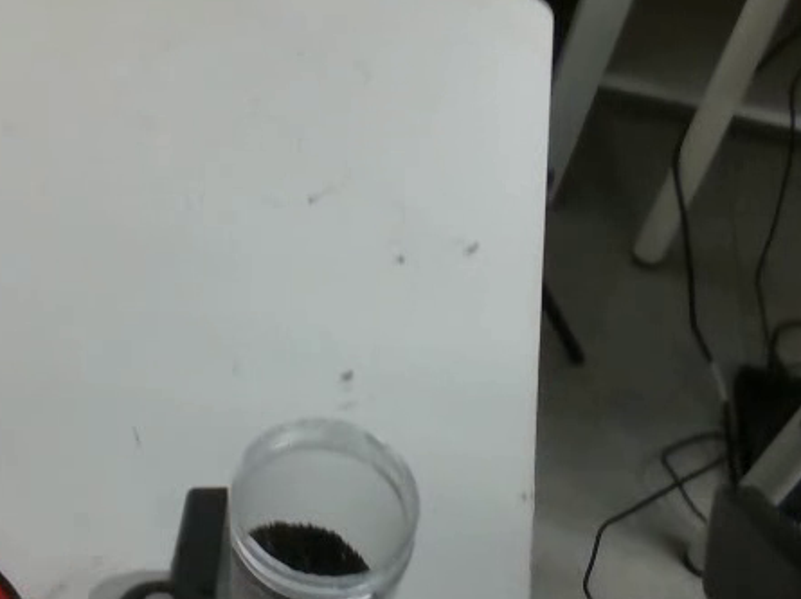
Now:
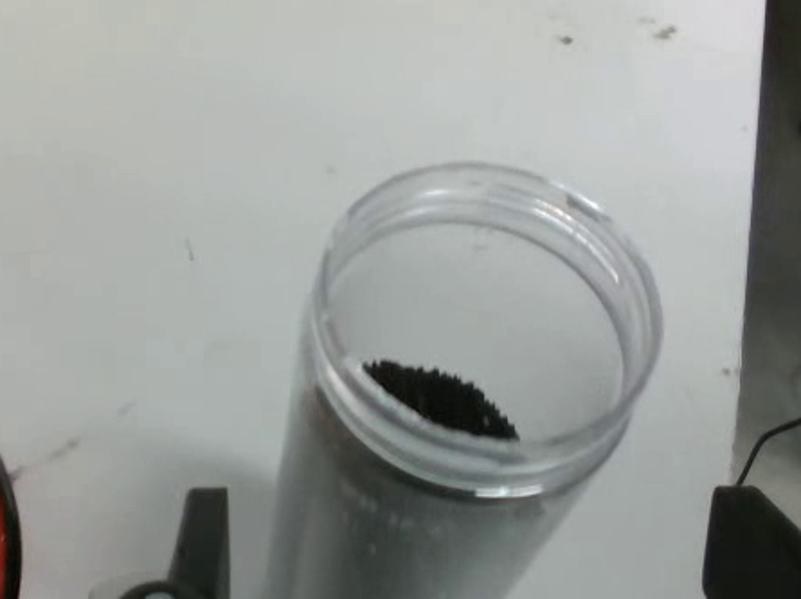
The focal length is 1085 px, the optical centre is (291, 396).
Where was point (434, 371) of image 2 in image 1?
[309, 526]
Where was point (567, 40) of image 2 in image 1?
[402, 259]
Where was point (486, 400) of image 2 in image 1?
[343, 541]
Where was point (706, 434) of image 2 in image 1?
[510, 543]
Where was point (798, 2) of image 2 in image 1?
[623, 147]
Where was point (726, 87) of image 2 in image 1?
[517, 285]
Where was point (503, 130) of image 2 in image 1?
[358, 328]
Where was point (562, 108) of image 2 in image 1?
[400, 308]
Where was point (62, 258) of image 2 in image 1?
[42, 447]
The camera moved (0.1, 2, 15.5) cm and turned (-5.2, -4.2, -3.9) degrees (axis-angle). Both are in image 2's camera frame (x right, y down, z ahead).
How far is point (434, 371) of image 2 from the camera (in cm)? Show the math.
Same point in image 1: (309, 526)
Lens distortion: small
Without the rotation = (309, 526) rotated by (5.2, 4.2, 3.9) degrees = (383, 431)
Parallax in y = 431 − 371 = 60 px
Pixels from centre = 431 − 396 = 35 px
Depth = (focal length × move down − pixels from centre × move ahead) / parallax = (1085 × 2 − 35 × 15.5) / 60 = (2170 − 542.5) / 60 = 1627.5 / 60 = 27.1 cm
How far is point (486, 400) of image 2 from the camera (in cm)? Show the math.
Same point in image 1: (343, 541)
Lens distortion: small
Without the rotation = (343, 541) rotated by (5.2, 4.2, 3.9) degrees = (416, 448)
Parallax in x = 416 − 486 = -70 px
Pixels from centre = 416 − 291 = 125 px
Depth = (focal length × move right − pixels from centre × move ahead) / parallax = (1085 × 0.1 − 125 × 15.5) / (-70) = (108.5 − 1937.5) / (-70) = -1829 / (-70) = 26.1 cm
